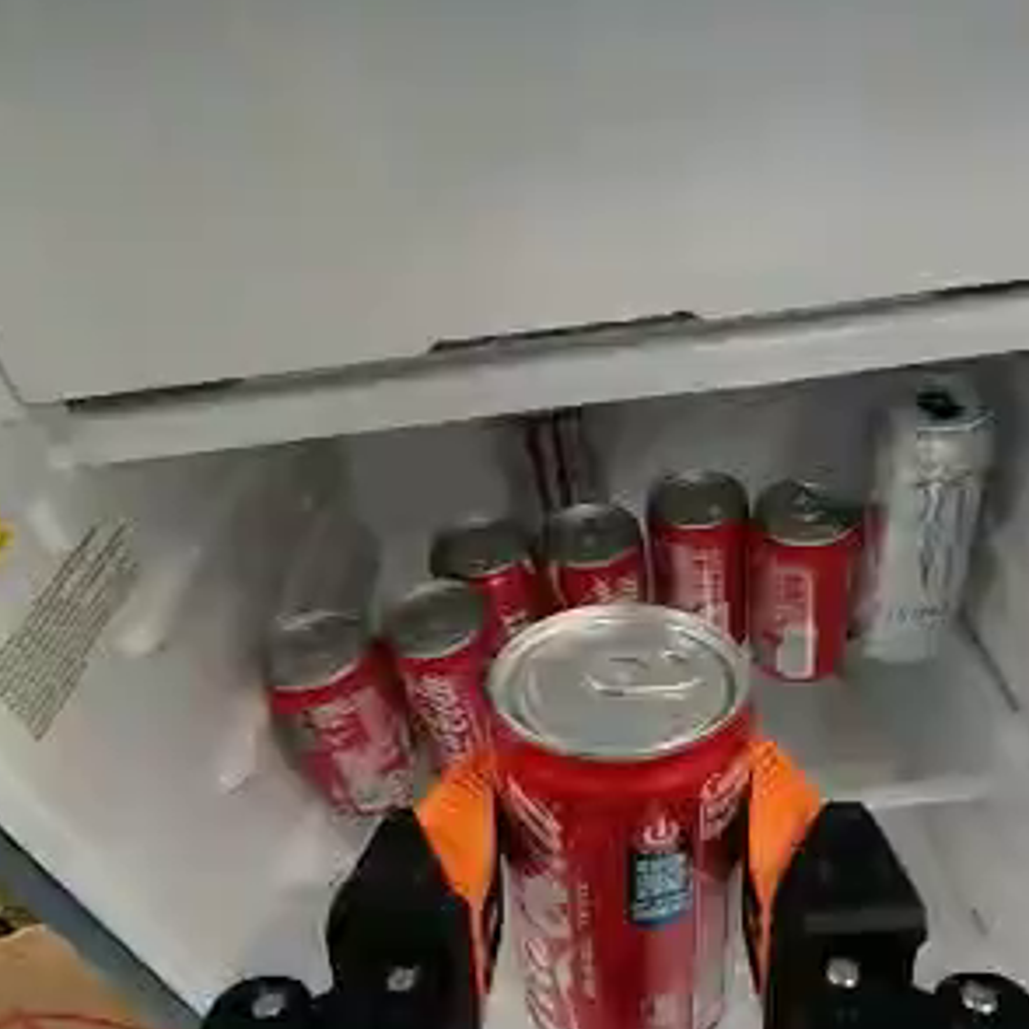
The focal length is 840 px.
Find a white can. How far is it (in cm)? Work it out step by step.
Location: (925, 526)
Edges: (872, 512), (976, 527)
Size in pixels = √((976 - 872)² + (527 - 512)²) = 105 px
Real size ≈ 5.1 cm
Depth = focal length × real size / size in pixels = 840 × 5.1 / 105 = 40.8 cm
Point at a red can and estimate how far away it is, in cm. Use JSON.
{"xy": [621, 936], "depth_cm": 17.9}
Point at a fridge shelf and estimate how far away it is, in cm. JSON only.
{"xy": [897, 715], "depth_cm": 47.7}
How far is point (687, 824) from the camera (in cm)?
16.4
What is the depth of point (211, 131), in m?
0.198
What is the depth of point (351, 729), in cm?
40.0
